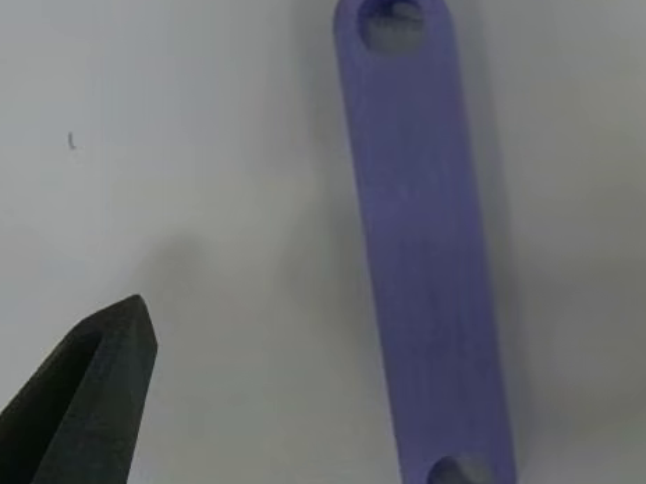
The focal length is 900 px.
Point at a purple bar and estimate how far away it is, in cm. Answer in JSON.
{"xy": [423, 255], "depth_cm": 13.8}
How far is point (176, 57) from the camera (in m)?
0.148
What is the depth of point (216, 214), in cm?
15.0
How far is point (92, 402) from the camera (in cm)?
9.9
